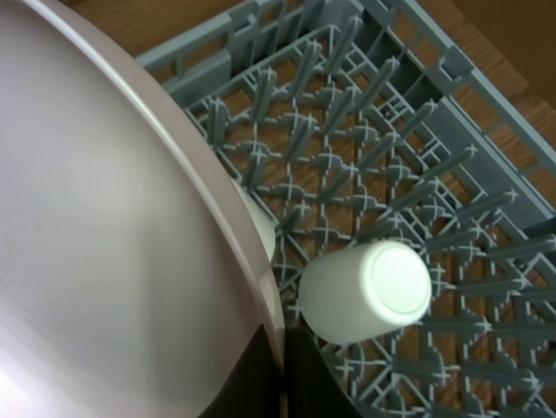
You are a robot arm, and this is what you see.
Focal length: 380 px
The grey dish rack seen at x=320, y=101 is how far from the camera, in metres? 0.410 m
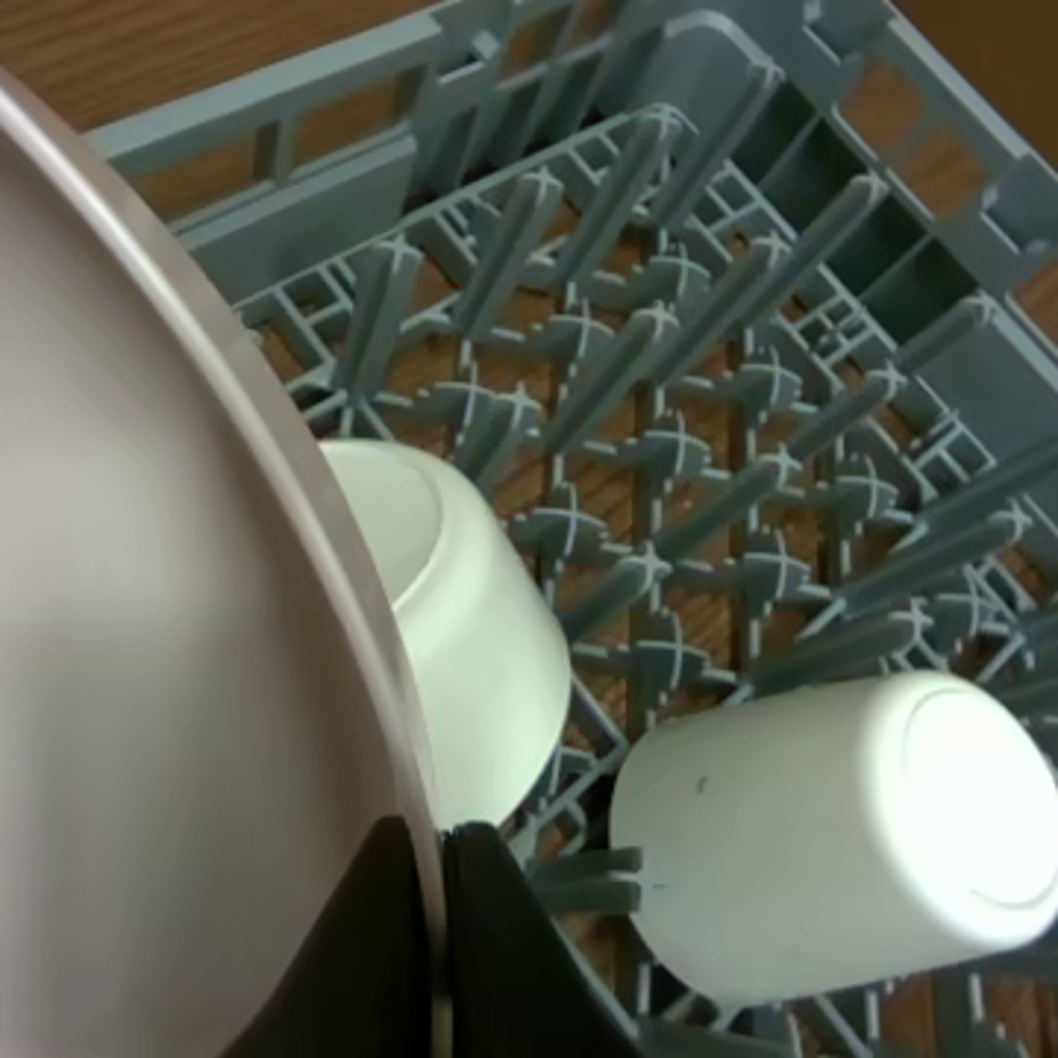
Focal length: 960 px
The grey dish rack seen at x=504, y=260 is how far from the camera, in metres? 0.306 m
